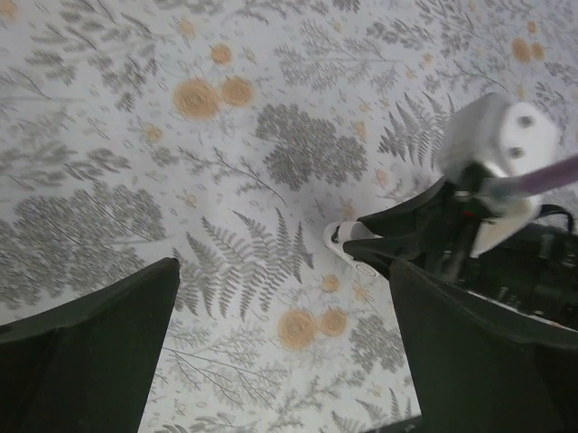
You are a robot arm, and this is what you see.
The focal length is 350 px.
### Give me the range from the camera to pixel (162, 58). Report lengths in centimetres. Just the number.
31.6

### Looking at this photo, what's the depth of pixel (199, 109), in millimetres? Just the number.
325

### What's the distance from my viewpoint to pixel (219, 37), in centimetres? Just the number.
34.0

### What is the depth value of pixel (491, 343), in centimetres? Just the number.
7.6

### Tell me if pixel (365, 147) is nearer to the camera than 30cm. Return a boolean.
false

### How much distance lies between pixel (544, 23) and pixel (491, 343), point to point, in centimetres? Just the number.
68.4

